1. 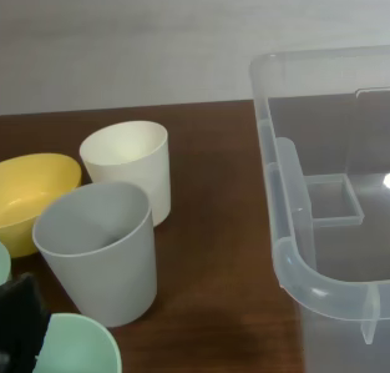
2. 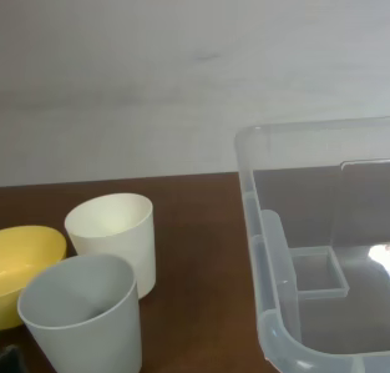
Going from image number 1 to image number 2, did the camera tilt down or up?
Up.
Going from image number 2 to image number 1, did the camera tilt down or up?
Down.
